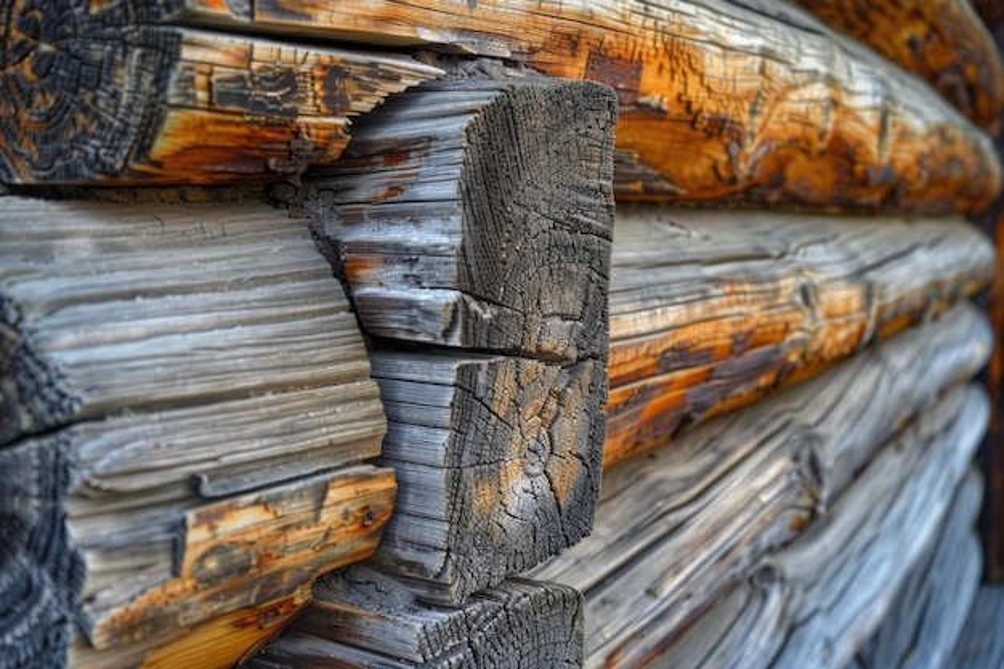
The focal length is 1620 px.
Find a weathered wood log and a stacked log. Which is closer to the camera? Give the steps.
Weathered wood log: at (497, 289), depth ≈ 123.9 cm
Stacked log: at (751, 488), depth ≈ 181.6 cm
Depths: 123.9 < 181.6
Answer: weathered wood log
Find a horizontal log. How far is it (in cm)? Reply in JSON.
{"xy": [762, 304], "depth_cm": 174.8}
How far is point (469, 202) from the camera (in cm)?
121.5
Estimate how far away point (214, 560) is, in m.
1.153
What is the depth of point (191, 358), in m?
1.159
